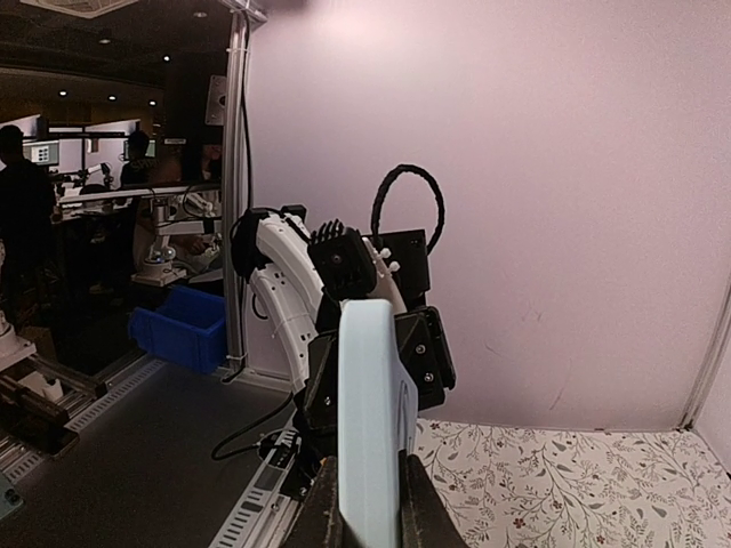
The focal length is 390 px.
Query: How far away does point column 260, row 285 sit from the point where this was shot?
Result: Approx. 565 millimetres.
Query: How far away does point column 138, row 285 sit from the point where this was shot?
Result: Approx. 1203 millimetres.
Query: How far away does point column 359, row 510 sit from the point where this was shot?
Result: Approx. 66 millimetres.
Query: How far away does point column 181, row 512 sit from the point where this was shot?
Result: Approx. 415 millimetres.
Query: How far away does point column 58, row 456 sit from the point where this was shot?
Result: Approx. 441 millimetres.
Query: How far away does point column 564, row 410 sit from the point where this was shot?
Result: Approx. 699 millimetres.
